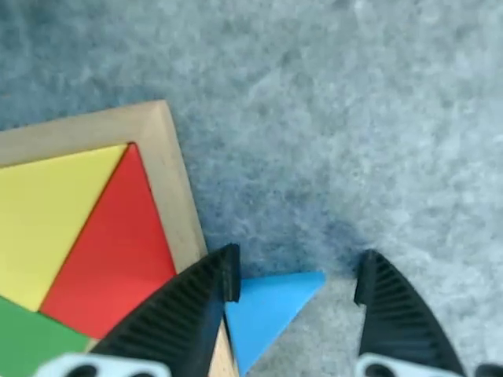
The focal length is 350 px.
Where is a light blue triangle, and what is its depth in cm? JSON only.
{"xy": [271, 300], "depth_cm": 11.6}
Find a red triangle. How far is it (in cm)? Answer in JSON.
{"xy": [119, 261], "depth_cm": 11.3}
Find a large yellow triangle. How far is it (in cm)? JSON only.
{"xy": [49, 195], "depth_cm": 10.6}
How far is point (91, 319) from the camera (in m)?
0.121
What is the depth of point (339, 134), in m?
0.104
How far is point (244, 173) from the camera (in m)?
0.110
